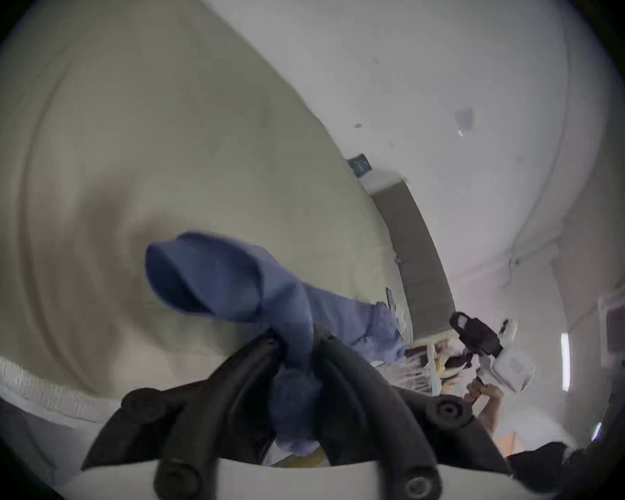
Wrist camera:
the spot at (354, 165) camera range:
137 cm
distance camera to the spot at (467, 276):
424 cm
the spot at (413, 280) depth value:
110 cm
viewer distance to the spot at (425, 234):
118 cm
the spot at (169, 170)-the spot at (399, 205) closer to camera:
the spot at (169, 170)
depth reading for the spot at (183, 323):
13 cm
